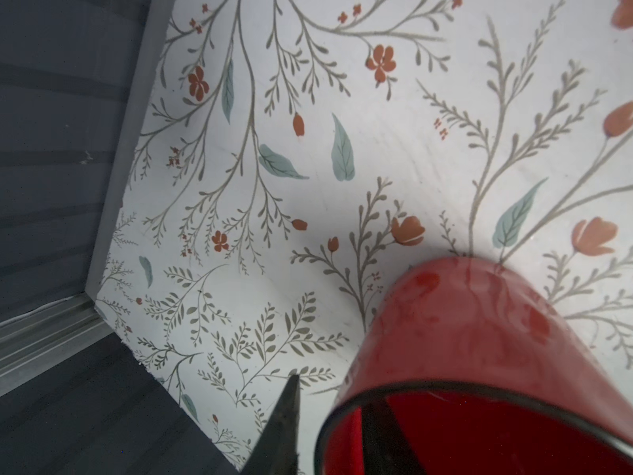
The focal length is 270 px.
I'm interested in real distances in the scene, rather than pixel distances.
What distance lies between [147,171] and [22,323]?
0.241m

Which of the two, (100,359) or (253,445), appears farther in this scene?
(100,359)

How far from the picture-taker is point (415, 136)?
122 millimetres

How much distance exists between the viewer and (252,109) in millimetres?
154

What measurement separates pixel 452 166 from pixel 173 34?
0.173 metres

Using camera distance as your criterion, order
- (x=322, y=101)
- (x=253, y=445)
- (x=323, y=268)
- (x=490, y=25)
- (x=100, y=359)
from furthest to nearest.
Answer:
1. (x=100, y=359)
2. (x=253, y=445)
3. (x=323, y=268)
4. (x=322, y=101)
5. (x=490, y=25)

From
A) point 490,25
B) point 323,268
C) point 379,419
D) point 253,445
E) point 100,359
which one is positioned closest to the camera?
point 379,419

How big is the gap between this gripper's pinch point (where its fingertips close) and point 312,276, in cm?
7.9

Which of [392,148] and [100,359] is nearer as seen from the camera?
[392,148]

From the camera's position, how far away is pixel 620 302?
10.6 cm

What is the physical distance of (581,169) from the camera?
0.100m

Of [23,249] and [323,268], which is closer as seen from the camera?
[323,268]

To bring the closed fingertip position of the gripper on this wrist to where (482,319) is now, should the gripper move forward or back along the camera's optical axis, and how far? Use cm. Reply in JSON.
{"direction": "back", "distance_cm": 2.1}

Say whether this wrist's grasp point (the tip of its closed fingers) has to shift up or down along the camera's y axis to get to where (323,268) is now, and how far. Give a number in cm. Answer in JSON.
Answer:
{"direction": "up", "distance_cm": 3.3}

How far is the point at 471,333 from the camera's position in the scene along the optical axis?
0.222 ft

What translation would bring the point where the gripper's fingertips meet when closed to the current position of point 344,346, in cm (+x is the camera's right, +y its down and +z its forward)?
(1.4, 1.5, 7.8)

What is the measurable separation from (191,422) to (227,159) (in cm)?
32.9

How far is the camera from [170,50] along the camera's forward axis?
0.166m

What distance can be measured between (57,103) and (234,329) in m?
0.191

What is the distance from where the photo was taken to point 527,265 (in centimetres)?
11.7

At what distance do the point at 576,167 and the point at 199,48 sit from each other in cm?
19.5

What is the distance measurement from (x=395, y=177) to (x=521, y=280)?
2.79 inches

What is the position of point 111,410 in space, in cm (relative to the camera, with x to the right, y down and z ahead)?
(-23.0, 18.2, 31.1)

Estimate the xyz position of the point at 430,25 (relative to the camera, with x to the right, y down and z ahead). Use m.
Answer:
(0.048, -0.083, 0.109)

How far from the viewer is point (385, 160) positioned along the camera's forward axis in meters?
0.131

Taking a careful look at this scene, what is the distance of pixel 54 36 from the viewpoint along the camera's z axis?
167mm

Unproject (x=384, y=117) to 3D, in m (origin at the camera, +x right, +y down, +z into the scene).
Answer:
(0.033, -0.054, 0.126)
